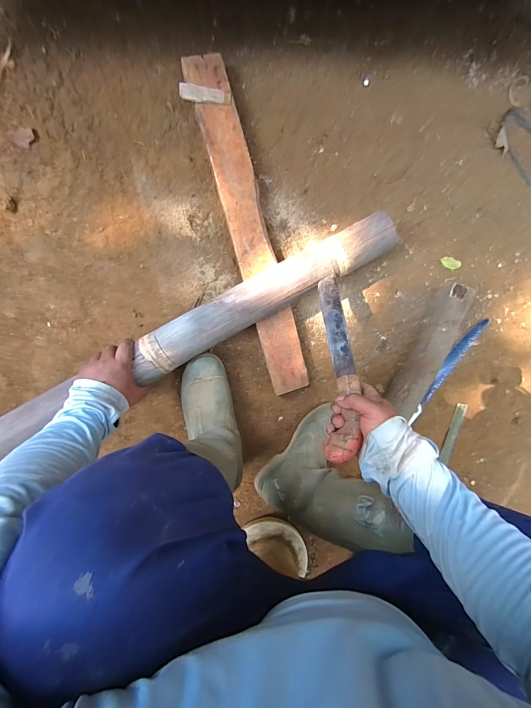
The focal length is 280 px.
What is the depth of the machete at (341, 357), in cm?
47.3
